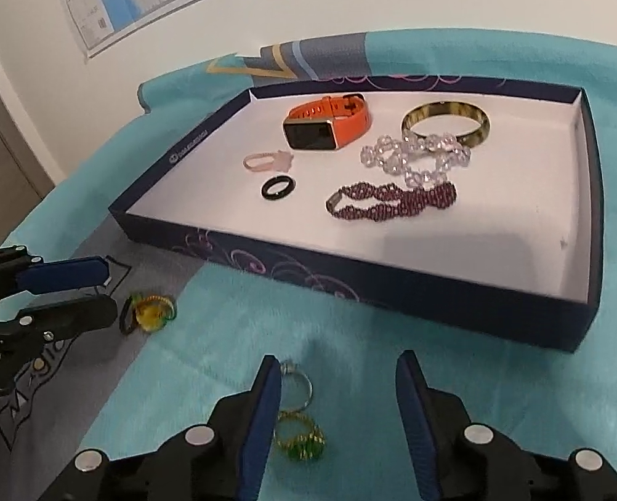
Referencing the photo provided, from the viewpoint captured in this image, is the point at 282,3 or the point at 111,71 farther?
the point at 111,71

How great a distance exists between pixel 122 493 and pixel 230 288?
0.464 feet

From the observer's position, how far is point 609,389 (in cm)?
9.7

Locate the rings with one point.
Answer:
(299,422)

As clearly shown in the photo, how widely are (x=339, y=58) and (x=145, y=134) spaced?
27.9 cm

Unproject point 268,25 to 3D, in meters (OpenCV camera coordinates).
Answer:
(-0.053, -0.273, 0.398)

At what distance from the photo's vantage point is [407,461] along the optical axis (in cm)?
11.0

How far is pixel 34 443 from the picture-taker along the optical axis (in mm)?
160

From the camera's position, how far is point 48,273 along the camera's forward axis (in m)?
0.186

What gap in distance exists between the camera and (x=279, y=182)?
0.253m

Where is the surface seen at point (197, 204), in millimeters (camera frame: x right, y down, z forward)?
(-82, -35, 270)

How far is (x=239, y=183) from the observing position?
0.272 metres

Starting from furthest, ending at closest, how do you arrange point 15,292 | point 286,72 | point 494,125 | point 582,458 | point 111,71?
point 111,71 → point 286,72 → point 494,125 → point 15,292 → point 582,458

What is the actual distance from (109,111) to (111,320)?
75.0 cm

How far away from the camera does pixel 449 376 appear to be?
127 mm

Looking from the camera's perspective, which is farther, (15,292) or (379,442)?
(15,292)

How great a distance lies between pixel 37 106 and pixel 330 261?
1.325 metres

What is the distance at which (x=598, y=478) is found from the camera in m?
0.049
